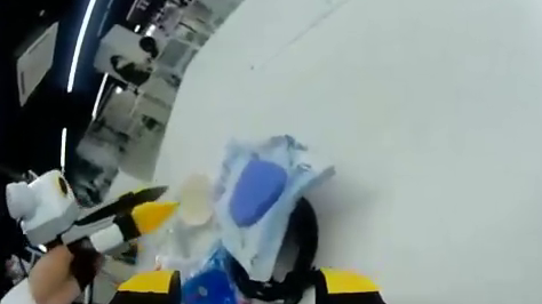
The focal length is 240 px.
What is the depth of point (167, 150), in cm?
76.5
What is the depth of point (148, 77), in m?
3.338
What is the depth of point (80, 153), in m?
4.677
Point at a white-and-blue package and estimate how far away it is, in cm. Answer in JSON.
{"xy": [255, 244], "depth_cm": 19.6}
